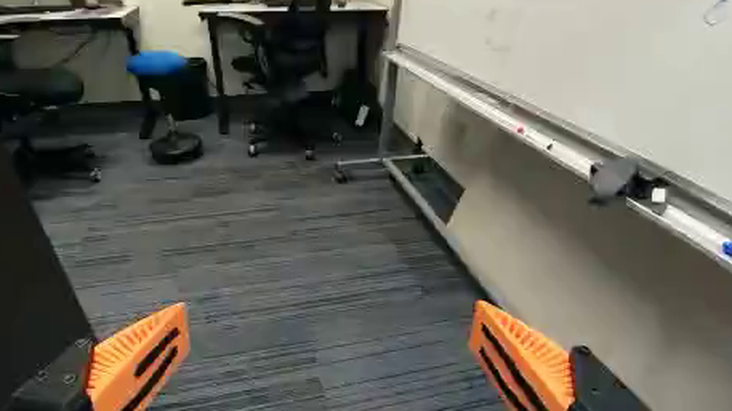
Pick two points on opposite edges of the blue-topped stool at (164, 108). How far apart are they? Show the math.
True size ≈ 62.8 cm
Edges: (155, 51), (174, 163)
Size in pixels = √((174 - 155)² + (163 - 51)²) = 114 px
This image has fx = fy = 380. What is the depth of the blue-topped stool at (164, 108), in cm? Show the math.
Depth = focal length × true size / size in pixels = 380 × 62.8 / 114 = 209.3 cm
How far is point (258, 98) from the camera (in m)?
3.229
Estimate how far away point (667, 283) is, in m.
0.836
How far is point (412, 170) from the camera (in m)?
2.235
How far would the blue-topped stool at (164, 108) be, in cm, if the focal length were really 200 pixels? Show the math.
Depth = focal length × true size / size in pixels = 200 × 62.8 / 114 = 110.2 cm
